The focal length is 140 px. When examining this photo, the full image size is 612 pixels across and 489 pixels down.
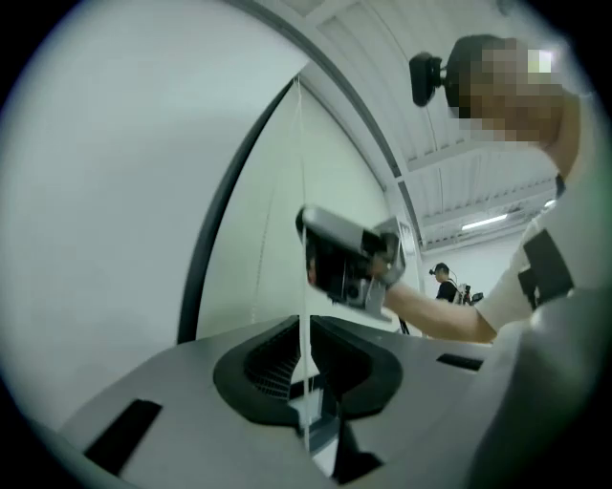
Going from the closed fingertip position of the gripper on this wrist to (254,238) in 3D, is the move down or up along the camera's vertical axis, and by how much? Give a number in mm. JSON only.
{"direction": "up", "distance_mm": 67}

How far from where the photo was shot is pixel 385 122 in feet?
2.985

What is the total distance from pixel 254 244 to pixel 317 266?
14.6cm

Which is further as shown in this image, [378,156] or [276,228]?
[378,156]

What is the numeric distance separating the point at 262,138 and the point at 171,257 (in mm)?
369

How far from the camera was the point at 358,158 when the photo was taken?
1026 mm

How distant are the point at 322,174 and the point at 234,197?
39.3 cm

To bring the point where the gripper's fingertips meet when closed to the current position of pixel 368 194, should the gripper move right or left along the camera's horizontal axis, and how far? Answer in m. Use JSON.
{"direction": "right", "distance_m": 0.449}

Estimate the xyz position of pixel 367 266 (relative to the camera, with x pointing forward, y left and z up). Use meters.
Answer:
(0.179, -0.082, -0.029)

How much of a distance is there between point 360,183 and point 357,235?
2.841 feet

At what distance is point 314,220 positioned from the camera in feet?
0.492

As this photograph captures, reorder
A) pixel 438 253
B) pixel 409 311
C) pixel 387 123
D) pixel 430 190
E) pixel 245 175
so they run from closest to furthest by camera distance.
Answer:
pixel 409 311 → pixel 245 175 → pixel 387 123 → pixel 430 190 → pixel 438 253

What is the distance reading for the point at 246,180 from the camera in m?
0.286

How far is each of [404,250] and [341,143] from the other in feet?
3.104

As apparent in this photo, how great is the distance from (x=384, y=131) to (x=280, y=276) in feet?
4.805

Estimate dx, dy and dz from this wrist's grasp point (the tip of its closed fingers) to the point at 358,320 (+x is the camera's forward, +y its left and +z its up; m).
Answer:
(0.375, -0.189, -0.231)

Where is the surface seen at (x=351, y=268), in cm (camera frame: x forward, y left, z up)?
(19.6, -6.5, -3.4)

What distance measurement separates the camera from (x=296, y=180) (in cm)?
40.9

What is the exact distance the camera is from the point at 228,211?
0.246 meters

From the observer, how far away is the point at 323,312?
0.366 metres

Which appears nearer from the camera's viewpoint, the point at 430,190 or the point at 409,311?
the point at 409,311

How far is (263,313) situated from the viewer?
255 mm

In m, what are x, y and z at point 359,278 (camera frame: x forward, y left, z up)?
(0.182, -0.071, -0.045)

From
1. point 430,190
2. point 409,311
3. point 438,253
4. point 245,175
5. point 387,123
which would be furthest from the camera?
point 438,253

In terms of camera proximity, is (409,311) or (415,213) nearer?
(409,311)

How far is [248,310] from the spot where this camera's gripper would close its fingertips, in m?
0.181

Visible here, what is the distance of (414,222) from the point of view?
216.0 centimetres
